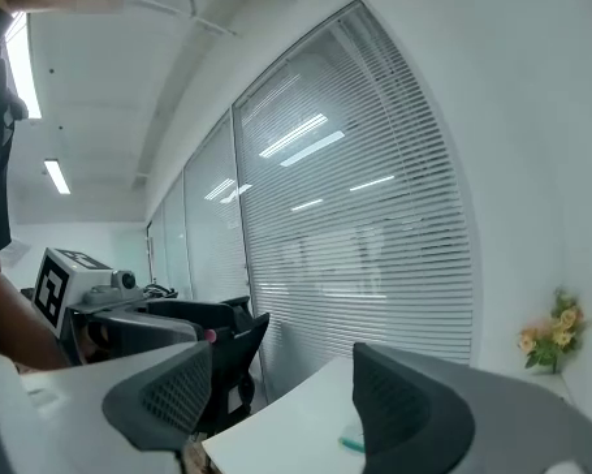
Estimate the distance that separates pixel (289, 119) and pixel (433, 349). Measure in meters. A rough figure will do.
1.24 m
Which is closer to where the photo was taken from, pixel (245, 76) or pixel (289, 119)?
pixel (289, 119)
Pixel (172, 117) farther than pixel (315, 214) by in meters? A rough figure will do.
1.77 m
Identify the one closer to the camera: pixel (400, 194) or pixel (332, 350).
pixel (400, 194)
